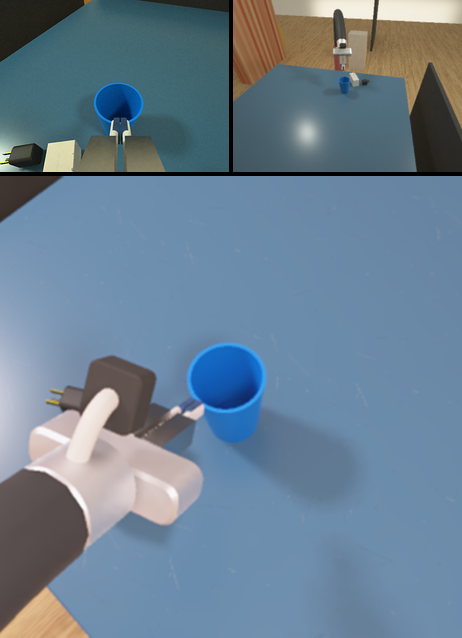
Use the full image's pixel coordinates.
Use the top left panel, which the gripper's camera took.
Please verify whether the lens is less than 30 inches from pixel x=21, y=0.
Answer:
yep
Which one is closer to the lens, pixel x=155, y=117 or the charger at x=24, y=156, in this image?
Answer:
the charger at x=24, y=156
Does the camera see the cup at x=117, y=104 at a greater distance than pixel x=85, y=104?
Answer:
nope
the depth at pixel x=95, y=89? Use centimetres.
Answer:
about 32 centimetres
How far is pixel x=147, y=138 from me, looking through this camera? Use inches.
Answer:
about 3 inches
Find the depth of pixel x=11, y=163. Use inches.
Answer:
about 7 inches
